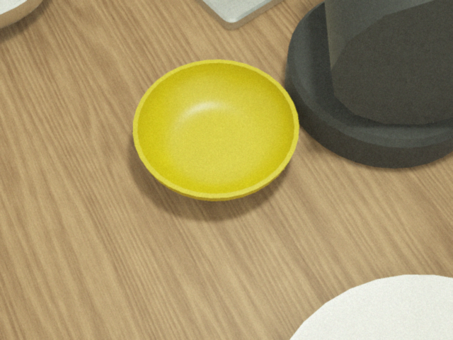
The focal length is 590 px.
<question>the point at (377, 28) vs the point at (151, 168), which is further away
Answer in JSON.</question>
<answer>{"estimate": "point at (151, 168)"}</answer>
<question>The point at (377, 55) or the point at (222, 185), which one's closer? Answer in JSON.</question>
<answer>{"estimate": "point at (377, 55)"}</answer>
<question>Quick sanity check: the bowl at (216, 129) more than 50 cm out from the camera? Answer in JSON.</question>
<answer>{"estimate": false}</answer>
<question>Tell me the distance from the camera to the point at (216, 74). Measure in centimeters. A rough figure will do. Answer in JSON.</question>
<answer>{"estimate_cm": 42}</answer>
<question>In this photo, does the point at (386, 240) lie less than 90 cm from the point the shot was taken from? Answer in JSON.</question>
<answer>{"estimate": true}</answer>
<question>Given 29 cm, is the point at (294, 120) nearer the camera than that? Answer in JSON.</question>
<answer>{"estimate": false}</answer>
